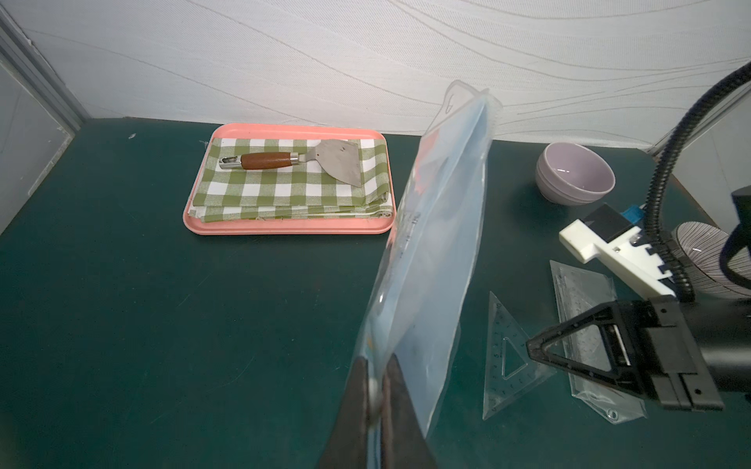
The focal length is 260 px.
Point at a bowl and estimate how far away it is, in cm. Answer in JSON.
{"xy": [577, 167], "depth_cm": 45.9}
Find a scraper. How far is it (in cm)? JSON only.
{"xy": [335, 153], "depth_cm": 43.8}
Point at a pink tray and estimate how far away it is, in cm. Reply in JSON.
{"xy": [230, 131], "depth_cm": 46.4}
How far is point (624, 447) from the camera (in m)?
0.283
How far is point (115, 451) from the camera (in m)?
0.242
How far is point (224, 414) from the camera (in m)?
0.265
